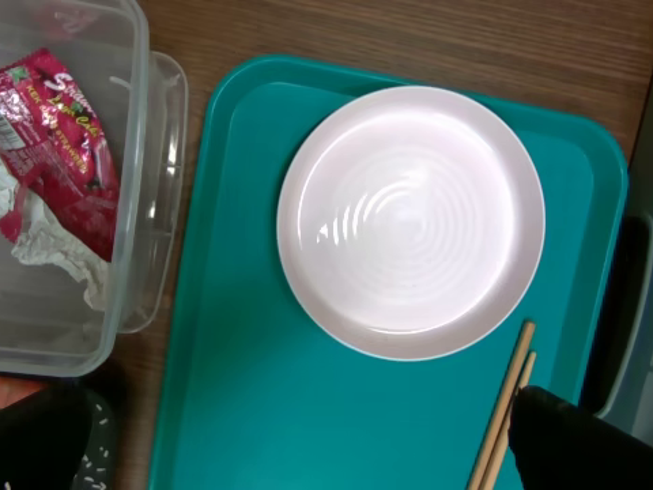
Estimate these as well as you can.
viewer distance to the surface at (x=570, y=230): 13.5 inches
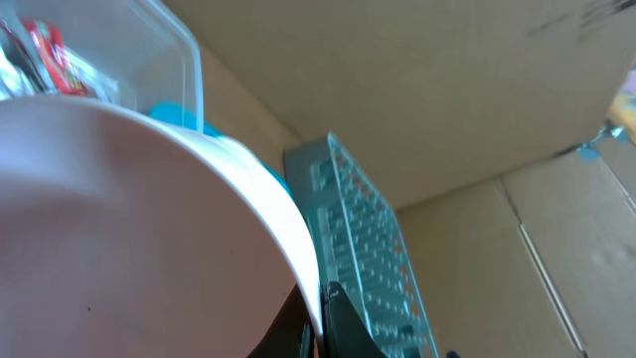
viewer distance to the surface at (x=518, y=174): 44.9 inches
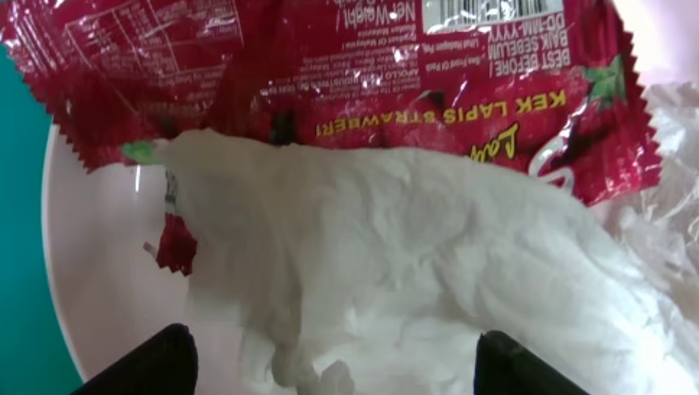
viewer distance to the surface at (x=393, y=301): 3.6 inches
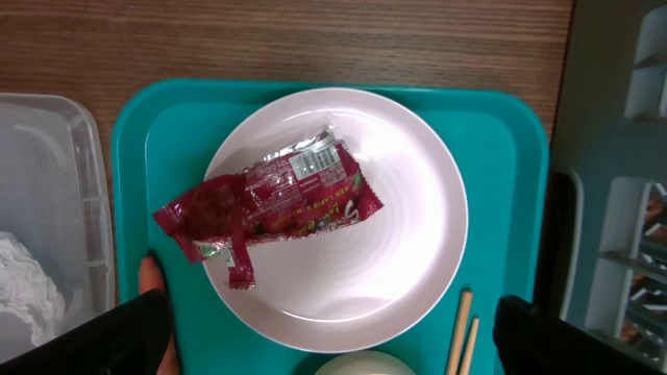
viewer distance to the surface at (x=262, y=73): 9.3 inches
